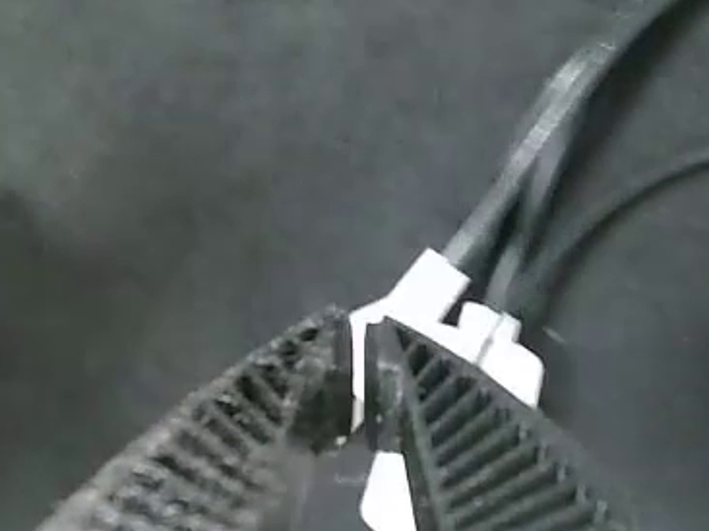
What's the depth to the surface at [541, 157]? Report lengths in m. It's roughly 0.214 meters from the lens.
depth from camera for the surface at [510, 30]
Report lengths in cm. 22.3 centimeters.
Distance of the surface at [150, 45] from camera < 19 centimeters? no
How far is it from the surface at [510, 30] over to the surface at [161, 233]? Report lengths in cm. roughly 10.5 centimeters
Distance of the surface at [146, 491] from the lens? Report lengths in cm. The depth is 9.5 centimeters.
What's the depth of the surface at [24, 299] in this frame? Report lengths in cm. Estimated at 23.9 centimeters.
